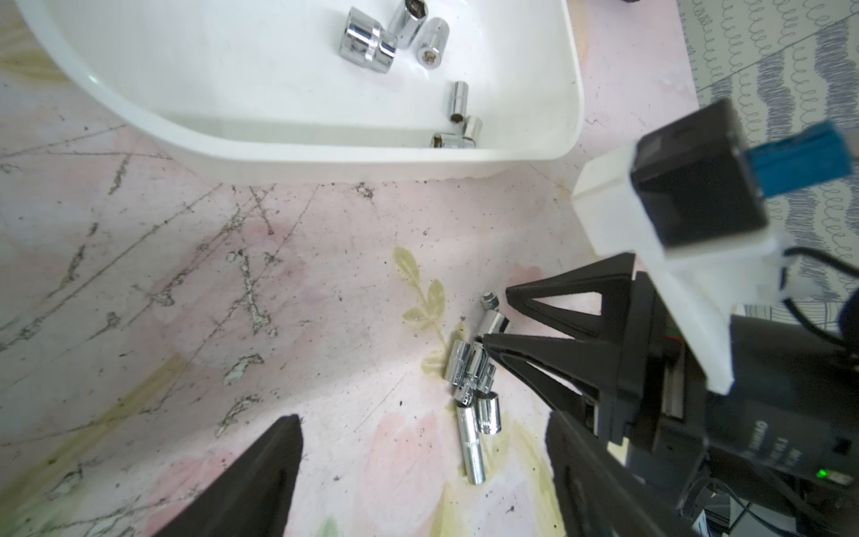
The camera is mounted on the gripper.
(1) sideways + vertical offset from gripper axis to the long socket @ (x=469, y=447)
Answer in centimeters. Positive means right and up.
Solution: (2.9, -10.2)
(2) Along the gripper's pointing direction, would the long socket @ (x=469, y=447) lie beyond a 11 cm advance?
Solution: no
